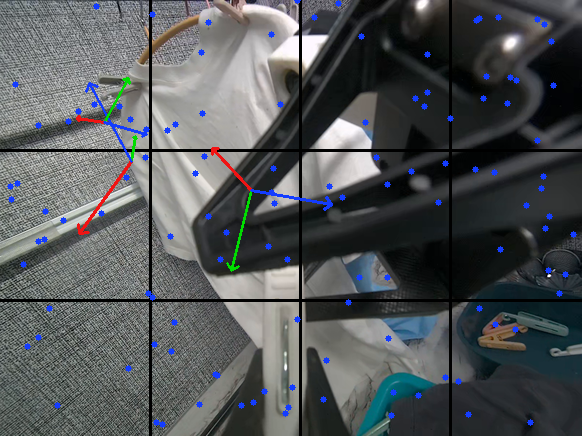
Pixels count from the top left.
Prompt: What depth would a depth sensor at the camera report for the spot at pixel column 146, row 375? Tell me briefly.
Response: That's 0.543 m.

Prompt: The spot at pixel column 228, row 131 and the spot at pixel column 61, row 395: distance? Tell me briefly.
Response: About 0.575 m, straight-line.

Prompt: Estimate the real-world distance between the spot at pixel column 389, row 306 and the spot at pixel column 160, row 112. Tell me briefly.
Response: Straight line: 0.407 m.

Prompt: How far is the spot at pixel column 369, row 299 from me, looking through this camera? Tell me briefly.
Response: The camera is 0.109 m from the spot at pixel column 369, row 299.

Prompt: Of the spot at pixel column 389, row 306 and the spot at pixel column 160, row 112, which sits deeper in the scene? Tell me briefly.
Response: It would be the spot at pixel column 160, row 112.

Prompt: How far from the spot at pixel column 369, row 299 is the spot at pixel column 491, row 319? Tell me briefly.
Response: Approximately 0.494 m.

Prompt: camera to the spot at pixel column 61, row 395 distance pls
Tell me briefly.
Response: The camera is 0.445 m from the spot at pixel column 61, row 395.

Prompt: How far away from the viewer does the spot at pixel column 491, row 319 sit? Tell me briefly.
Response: 0.455 m, roughly.

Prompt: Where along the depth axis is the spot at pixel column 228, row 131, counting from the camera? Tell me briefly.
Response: Close to 0.343 m.

